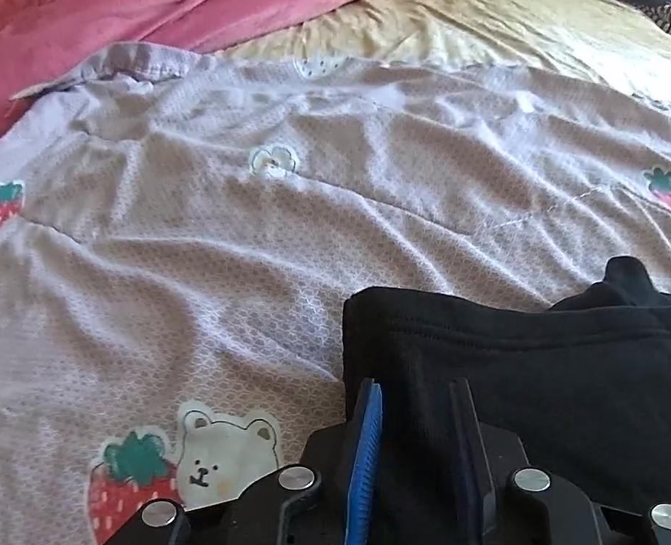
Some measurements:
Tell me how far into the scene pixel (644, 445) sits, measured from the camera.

Somewhere near 135 mm.

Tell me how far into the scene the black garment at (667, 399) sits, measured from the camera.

Somewhere near 150 mm.

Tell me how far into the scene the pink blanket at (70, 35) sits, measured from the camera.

Somewhere near 448 mm.

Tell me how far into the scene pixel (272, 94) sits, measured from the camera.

Somewhere near 391 mm.

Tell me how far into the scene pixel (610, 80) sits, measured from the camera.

Somewhere near 491 mm.

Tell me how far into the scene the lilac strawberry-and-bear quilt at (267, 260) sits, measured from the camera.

Somewhere near 228 mm.

